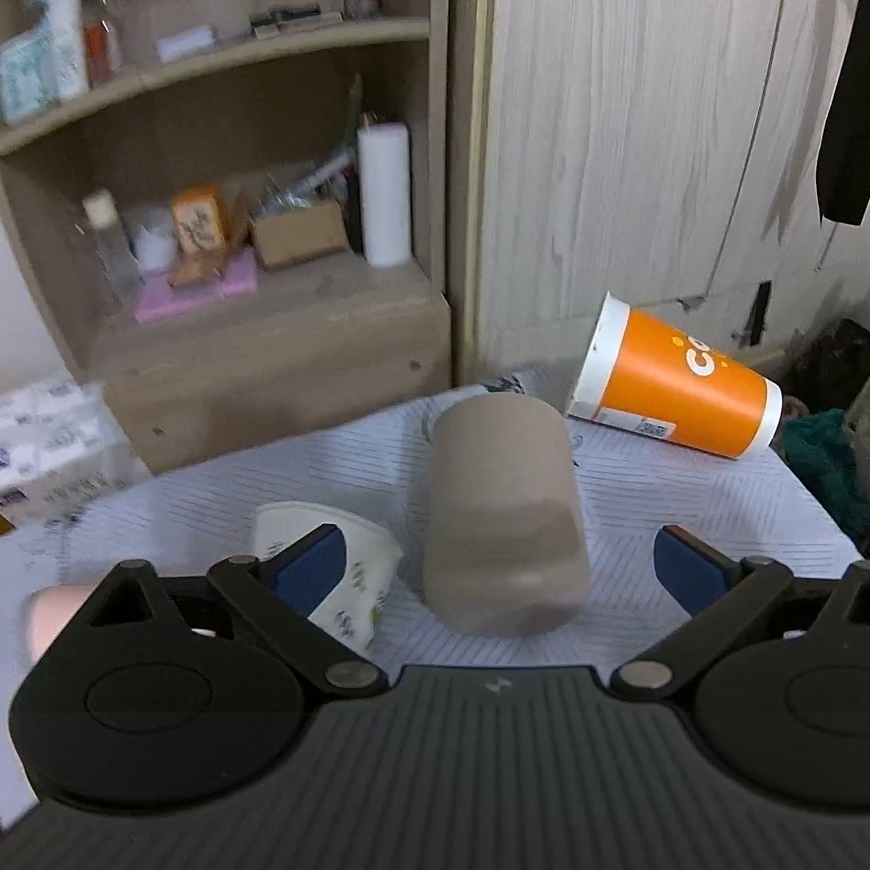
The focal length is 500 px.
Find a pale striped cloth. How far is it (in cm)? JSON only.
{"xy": [690, 496], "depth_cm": 30.3}
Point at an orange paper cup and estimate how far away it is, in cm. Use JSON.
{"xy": [677, 389], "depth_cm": 28.9}
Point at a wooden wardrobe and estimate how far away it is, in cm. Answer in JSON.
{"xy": [657, 168], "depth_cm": 52.1}
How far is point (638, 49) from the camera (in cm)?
39.8
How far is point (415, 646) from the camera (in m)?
0.228
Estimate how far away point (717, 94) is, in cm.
46.5
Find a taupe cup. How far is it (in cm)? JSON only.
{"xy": [500, 509], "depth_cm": 20.5}
